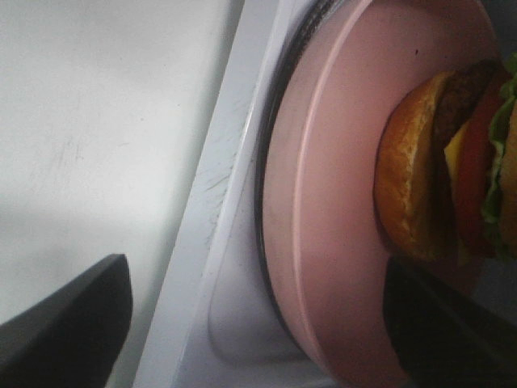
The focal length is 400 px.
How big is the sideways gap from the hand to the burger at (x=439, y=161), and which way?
right 9.2 cm
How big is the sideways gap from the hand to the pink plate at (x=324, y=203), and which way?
right 3.5 cm
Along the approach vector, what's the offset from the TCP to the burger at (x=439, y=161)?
around 8.8 cm
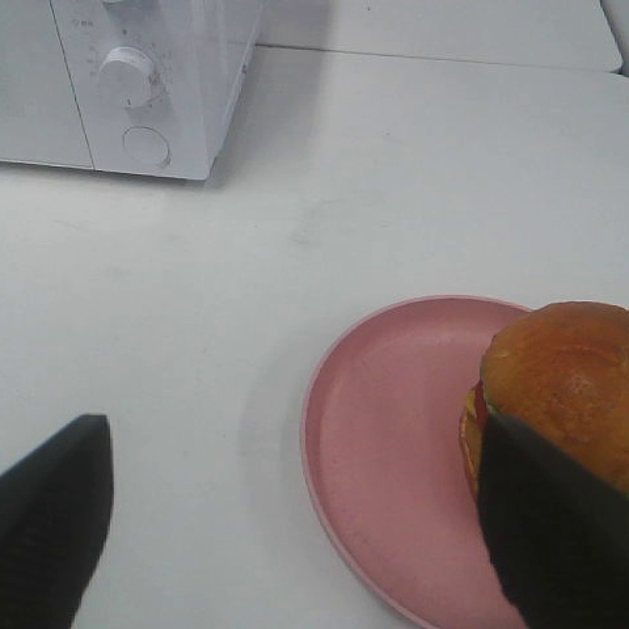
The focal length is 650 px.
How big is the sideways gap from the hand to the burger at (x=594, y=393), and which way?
right 12.4 cm
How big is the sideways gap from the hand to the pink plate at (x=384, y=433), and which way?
right 5.6 cm
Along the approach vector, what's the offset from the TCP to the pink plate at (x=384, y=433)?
around 23.0 cm
